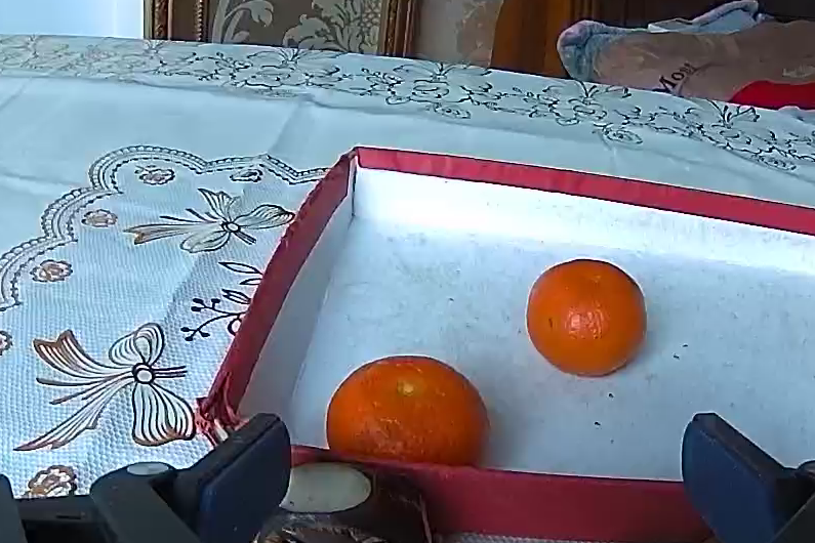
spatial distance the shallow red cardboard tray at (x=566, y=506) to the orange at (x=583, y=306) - 8.6 cm
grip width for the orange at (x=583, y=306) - 4.2 cm
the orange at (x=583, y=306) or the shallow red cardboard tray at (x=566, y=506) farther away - the orange
